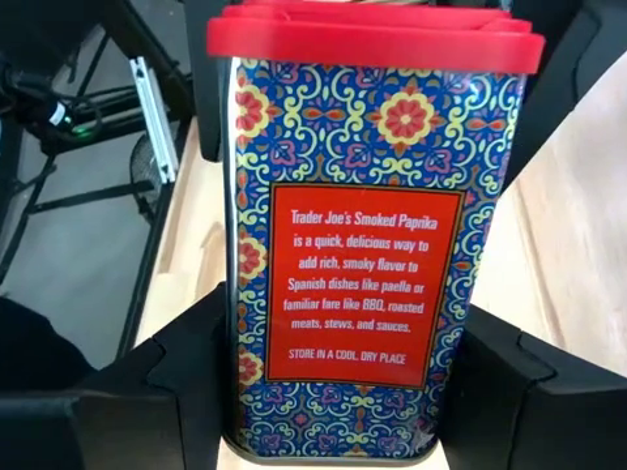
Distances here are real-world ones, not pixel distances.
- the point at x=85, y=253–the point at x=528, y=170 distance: 182.2 cm
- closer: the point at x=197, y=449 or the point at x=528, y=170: The point at x=197, y=449
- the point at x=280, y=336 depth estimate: 7.2 cm
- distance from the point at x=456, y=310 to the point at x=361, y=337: 1.6 cm
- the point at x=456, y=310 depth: 7.2 cm
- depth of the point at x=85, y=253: 176.9 cm
